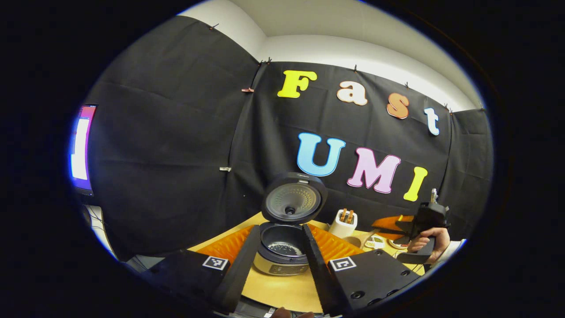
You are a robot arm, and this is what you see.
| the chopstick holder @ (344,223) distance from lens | 0.630 meters |
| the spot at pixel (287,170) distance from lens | 1.065 meters |
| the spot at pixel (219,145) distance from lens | 0.963 meters |
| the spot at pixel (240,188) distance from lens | 1.129 meters |
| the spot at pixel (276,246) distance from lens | 0.488 meters |
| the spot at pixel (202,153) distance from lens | 0.838 meters |
